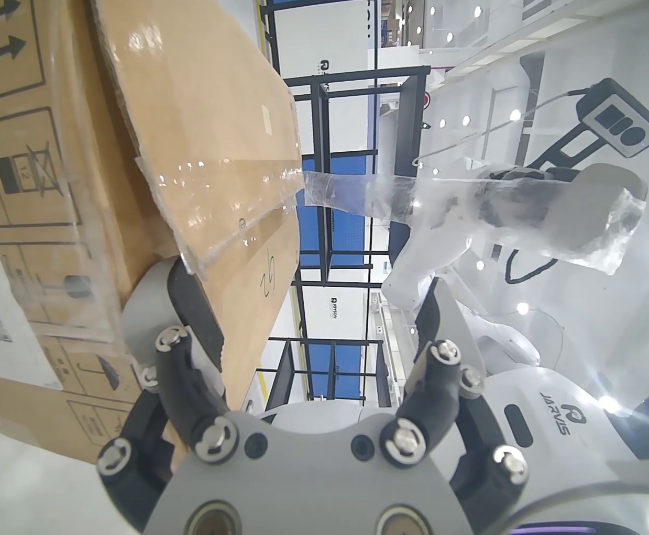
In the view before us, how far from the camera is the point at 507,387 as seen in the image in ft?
1.425

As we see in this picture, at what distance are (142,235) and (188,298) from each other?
1.06 inches

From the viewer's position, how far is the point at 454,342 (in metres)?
0.087

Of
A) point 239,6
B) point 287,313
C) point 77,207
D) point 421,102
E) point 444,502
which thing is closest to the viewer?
point 444,502

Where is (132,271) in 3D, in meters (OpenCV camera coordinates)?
(-0.063, 0.001, 0.077)

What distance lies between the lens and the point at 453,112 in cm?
529.2

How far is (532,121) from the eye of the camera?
13.433 ft

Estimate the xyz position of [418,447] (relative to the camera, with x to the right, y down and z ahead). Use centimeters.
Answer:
(2.1, 4.0, 5.5)

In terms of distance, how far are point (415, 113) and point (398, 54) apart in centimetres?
426.9

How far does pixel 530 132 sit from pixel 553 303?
282.6 cm

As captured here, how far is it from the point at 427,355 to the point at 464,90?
6.772 m

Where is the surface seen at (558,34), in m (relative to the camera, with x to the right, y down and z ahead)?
(3.364, -3.331, 3.266)

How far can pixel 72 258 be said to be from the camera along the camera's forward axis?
0.250 ft

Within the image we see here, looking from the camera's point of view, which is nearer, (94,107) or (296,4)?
(94,107)

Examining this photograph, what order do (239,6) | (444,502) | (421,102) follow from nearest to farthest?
(444,502), (421,102), (239,6)

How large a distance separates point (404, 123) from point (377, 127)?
1966 mm

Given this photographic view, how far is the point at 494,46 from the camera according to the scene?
376.3cm

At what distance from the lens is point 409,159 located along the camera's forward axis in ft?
2.944

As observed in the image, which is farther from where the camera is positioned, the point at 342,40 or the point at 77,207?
the point at 342,40

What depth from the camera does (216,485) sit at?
49mm

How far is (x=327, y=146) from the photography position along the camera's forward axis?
1162 mm

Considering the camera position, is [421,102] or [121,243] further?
[421,102]

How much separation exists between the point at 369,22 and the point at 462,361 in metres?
3.233
